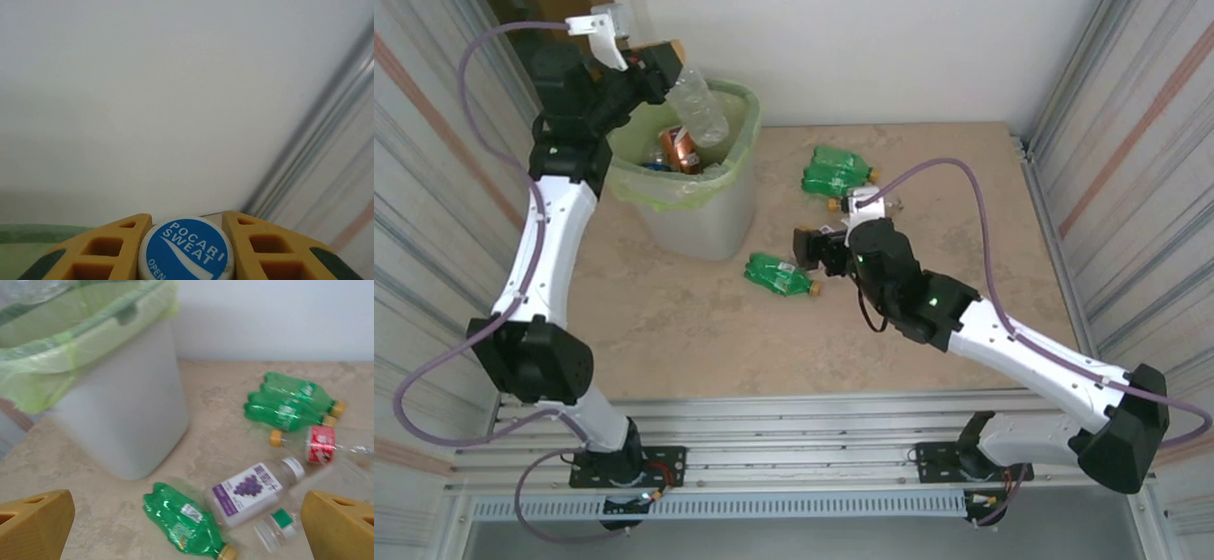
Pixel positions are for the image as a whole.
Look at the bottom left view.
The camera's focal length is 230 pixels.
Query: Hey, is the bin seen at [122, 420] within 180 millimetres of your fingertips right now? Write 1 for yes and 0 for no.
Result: 0
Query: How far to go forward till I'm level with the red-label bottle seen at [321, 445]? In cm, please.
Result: 23.0 centimetres ahead.
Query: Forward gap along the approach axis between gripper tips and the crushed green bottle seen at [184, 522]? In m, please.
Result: Approximately 0.162 metres.
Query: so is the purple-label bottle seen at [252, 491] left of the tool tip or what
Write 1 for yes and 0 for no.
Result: 0
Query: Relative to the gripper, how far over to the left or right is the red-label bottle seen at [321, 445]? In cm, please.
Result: From here, 20.6 centimetres to the right.
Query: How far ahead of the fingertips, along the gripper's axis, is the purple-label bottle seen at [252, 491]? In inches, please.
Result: Approximately 7.5 inches.
